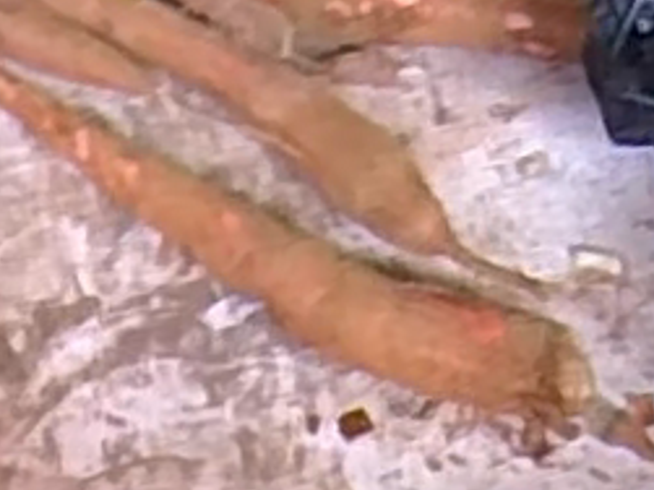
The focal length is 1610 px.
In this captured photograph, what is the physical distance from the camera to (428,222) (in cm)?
57.5

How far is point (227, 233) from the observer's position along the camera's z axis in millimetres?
583

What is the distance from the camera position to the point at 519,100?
643mm

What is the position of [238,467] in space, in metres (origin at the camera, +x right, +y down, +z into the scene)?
(-0.031, 0.077, 0.564)

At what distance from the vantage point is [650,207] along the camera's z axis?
0.619m

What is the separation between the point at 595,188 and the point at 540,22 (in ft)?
0.231

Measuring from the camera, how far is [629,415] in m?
0.574

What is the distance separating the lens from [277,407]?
576 millimetres

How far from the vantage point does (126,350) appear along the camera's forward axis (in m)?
0.587

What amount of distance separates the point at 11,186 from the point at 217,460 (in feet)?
0.459

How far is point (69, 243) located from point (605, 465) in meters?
0.213

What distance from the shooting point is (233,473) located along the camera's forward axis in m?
0.563

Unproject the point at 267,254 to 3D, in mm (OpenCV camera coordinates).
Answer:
(-21, 3, 572)

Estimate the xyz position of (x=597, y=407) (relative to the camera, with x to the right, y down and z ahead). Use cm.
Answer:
(9.5, 5.7, 57.2)

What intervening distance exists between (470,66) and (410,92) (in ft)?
0.093

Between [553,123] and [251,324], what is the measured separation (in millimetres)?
147

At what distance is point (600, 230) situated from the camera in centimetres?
61.4
